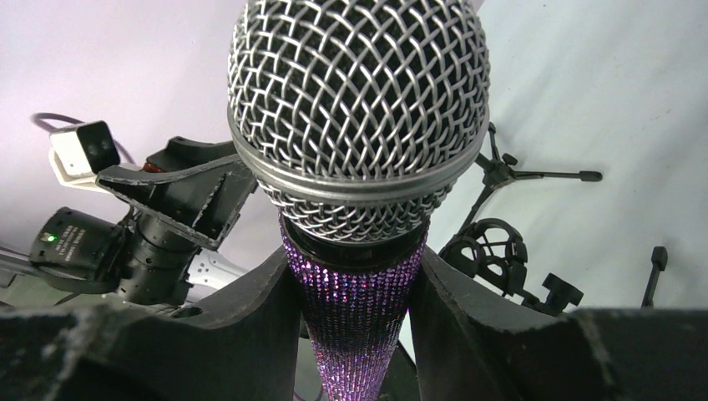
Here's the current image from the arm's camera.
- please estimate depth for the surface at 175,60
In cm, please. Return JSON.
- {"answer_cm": 67.1}
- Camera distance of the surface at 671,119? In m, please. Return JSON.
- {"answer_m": 0.379}
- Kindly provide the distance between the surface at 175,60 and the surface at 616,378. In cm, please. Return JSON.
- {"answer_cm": 78.7}
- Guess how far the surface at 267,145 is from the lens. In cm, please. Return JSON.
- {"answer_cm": 6.7}
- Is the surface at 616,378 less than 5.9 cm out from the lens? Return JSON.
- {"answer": true}
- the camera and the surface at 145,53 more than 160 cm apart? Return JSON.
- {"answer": false}
